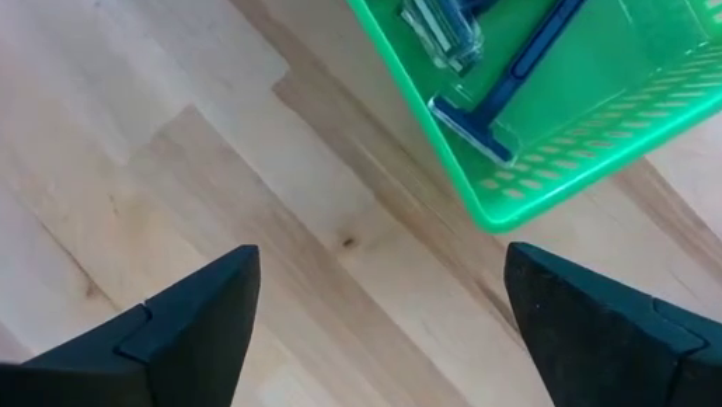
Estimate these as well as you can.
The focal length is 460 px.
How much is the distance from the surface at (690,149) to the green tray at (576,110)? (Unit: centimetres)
5.6
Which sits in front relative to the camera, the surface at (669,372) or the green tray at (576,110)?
surface at (669,372)
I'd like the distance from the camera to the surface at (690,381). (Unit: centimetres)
5.8
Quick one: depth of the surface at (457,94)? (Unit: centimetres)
19.7
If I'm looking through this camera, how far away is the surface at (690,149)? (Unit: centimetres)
20.6
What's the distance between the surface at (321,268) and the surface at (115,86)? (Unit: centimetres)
12.7
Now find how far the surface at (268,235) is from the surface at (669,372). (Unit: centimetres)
17.0
